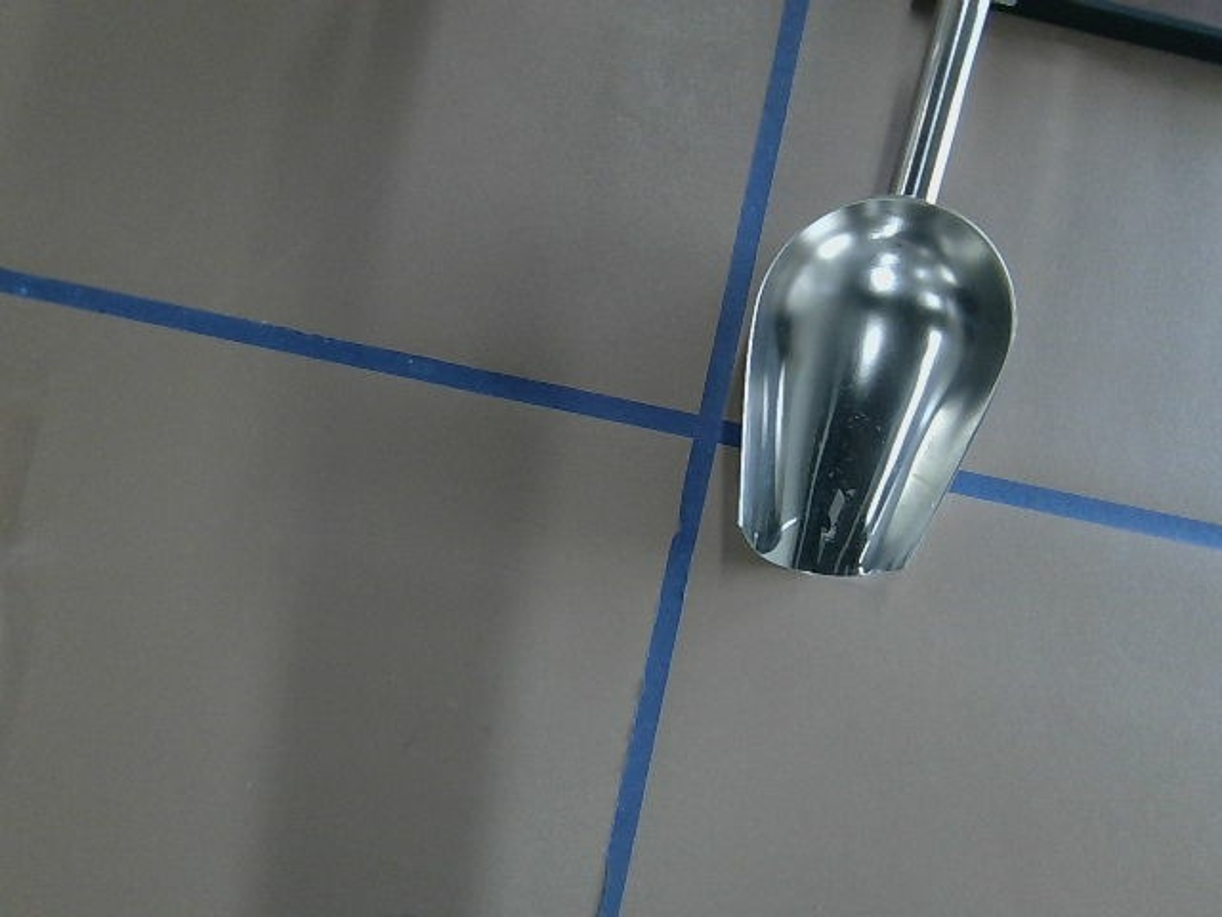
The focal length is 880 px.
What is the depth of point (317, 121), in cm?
36.9
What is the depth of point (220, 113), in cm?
36.8
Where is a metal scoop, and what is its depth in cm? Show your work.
Location: (884, 306)
Edge pixels: (784, 249), (1012, 325)
Apparent size = sqrt((1012 - 784)^2 + (325 - 249)^2) = 240 px
True size ≈ 8.8 cm
Depth = focal length * true size / apparent size = 880 * 8.8 / 240 = 32.3 cm
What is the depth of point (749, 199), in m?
0.37
